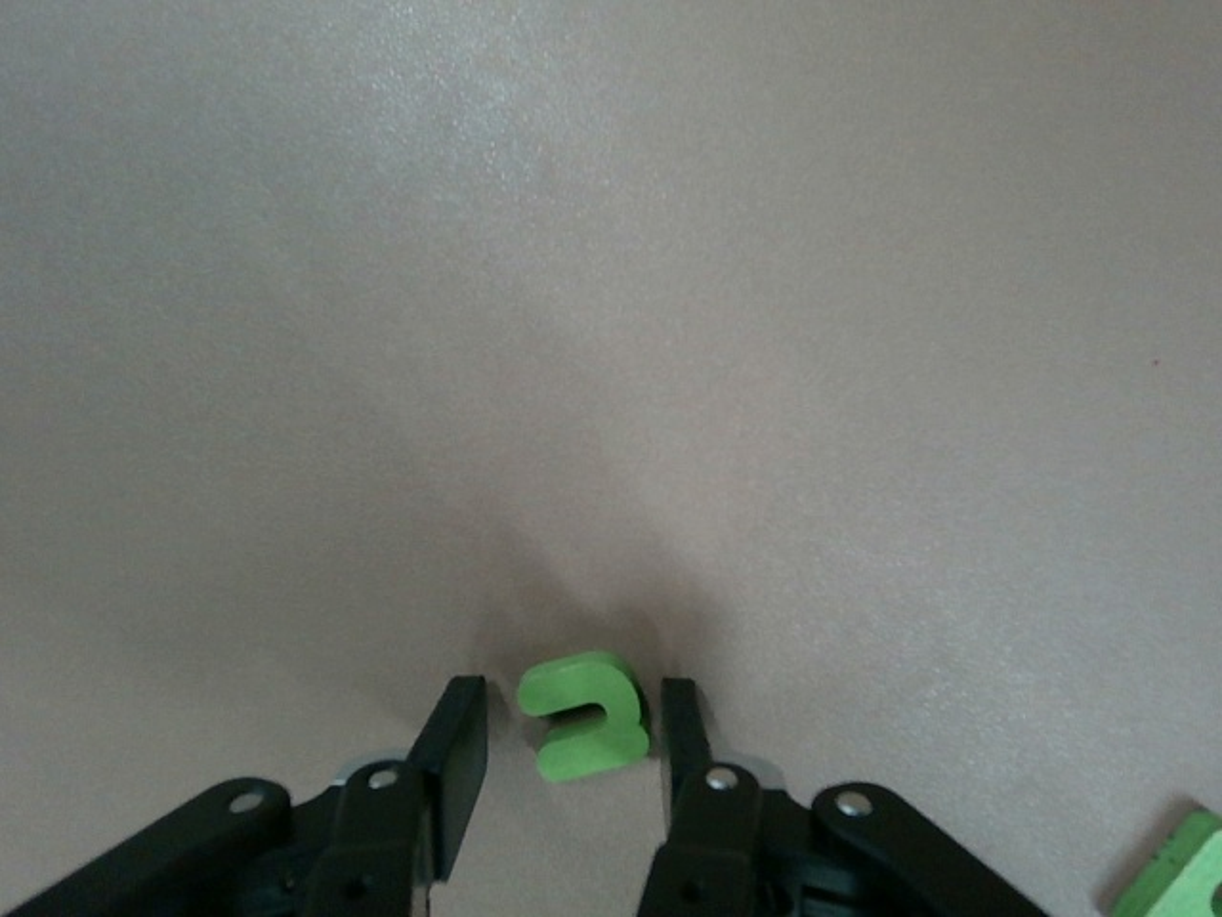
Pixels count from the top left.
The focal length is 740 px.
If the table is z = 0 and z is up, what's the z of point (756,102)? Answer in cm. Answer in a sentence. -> It's 0.0 cm up.
